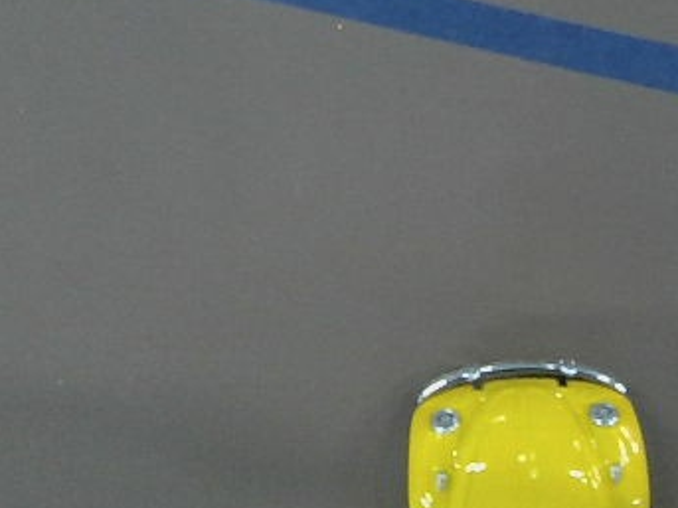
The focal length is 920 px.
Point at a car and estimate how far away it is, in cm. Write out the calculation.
Location: (530, 469)
Endpoints: (408, 488), (651, 488)
Size in the image = 651 - 408 = 243 px
Physical size ≈ 4.5 cm
Depth = focal length × physical size / size in the image = 920 × 4.5 / 243 = 17.0 cm
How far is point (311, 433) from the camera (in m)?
0.197
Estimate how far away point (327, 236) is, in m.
0.197
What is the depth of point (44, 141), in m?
0.199
